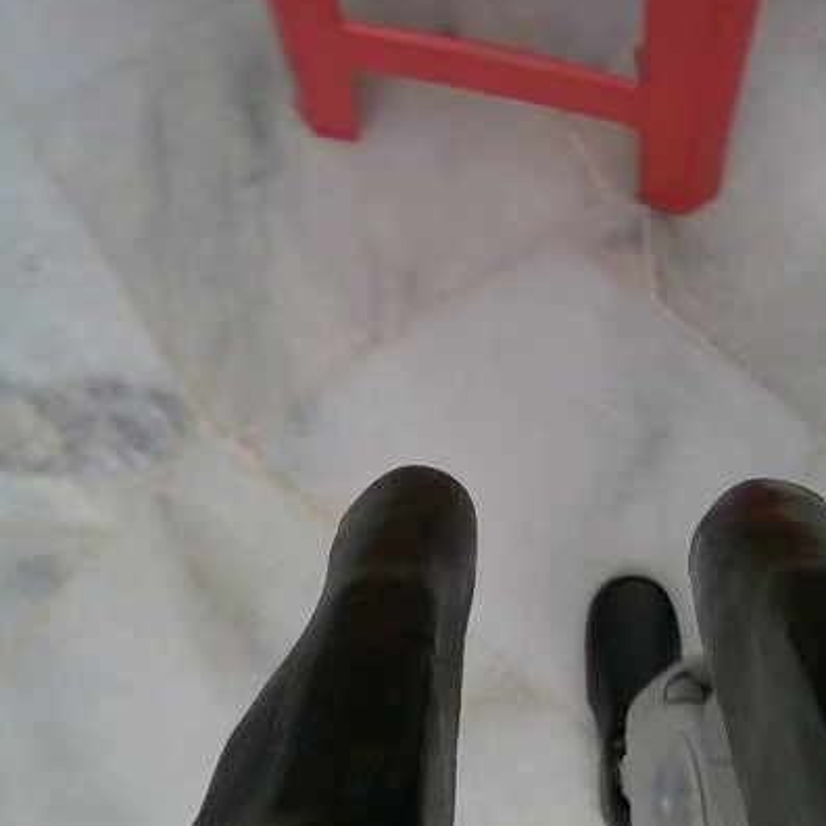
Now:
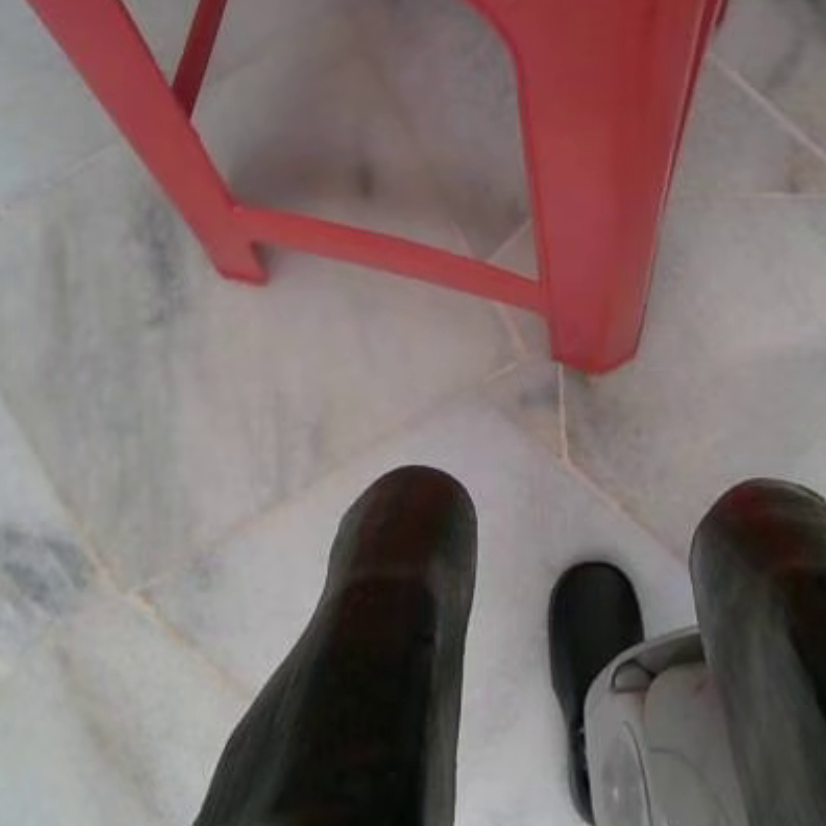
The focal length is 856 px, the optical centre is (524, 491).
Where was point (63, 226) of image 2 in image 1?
[162, 93]
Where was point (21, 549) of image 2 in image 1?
[125, 401]
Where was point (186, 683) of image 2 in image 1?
[285, 524]
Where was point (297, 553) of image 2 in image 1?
[391, 395]
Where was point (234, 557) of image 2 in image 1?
[330, 401]
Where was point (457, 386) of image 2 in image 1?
[545, 229]
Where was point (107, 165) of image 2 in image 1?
[202, 34]
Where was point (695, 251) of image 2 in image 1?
[774, 93]
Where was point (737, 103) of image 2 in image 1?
out of view
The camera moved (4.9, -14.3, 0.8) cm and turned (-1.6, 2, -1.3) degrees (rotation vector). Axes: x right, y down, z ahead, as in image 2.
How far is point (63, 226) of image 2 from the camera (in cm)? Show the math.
Match in image 1: (162, 93)
Lens distortion: small
Without the rotation = (162, 93) rotated by (1.6, -2, 1.3) degrees = (131, 48)
Disparity in y = 48 - 226 = -178 px
Pixels from centre = 48 - 491 = -443 px
Depth = (focal length * move down - pixels from centre * move ahead) / disparity = (856 * (-14.3) - (-443) * 0.8) / (-178) = (-12240.8 - (-354.4)) / (-178) = -11886.4 / (-178) = 66.8 cm
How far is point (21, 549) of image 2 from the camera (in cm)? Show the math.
Match in image 1: (125, 401)
Lens distortion: small
Without the rotation = (125, 401) rotated by (1.6, -2, 1.3) degrees = (89, 365)
Disparity in y = 365 - 549 = -184 px
Pixels from centre = 365 - 491 = -126 px
Depth = (focal length * move down - pixels from centre * move ahead) / disparity = (856 * (-14.3) - (-126) * 0.8) / (-184) = (-12240.8 - (-100.8)) / (-184) = -12140 / (-184) = 66.0 cm
